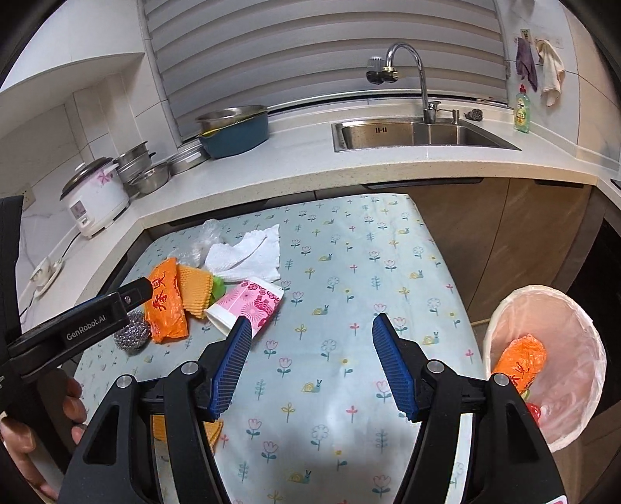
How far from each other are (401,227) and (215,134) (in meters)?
0.668

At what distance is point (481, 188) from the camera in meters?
0.462

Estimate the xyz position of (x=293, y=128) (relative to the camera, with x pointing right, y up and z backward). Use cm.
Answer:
(-7.9, 55.7, -90.1)

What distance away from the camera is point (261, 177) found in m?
0.511

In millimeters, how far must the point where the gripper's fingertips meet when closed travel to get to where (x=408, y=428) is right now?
151

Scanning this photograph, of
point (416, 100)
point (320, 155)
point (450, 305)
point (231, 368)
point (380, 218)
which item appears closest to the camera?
point (231, 368)

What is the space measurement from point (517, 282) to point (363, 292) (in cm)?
82.8

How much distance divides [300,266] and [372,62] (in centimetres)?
68.5

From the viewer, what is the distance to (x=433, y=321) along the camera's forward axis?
0.806 ft

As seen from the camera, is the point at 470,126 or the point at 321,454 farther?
the point at 470,126

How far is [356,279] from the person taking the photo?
32.2 centimetres

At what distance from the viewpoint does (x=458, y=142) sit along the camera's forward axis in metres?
0.745

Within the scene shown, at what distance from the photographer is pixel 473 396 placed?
0.062m

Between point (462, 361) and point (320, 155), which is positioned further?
point (320, 155)

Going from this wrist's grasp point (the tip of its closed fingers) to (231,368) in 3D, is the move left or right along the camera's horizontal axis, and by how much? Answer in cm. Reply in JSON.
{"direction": "left", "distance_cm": 3.4}

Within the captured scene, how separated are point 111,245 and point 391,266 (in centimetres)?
65.9

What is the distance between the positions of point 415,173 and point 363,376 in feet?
1.351

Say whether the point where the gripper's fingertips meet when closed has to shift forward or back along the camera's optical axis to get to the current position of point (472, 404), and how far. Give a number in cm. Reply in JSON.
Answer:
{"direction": "back", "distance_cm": 6.9}

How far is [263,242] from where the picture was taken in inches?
17.01

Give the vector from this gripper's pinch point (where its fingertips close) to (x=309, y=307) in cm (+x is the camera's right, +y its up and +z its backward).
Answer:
(-0.4, -2.2, -17.4)

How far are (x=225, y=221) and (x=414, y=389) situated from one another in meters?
0.551

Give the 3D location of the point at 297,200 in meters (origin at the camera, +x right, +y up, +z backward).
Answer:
(-0.032, 0.135, -0.525)

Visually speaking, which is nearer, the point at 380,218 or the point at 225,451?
the point at 225,451

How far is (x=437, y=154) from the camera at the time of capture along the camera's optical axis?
0.448m

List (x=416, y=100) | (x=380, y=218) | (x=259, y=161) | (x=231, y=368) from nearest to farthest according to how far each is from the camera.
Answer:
1. (x=231, y=368)
2. (x=380, y=218)
3. (x=259, y=161)
4. (x=416, y=100)

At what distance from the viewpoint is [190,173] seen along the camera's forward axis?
74.7cm

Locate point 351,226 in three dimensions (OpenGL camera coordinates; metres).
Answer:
(0.068, 0.059, -0.412)
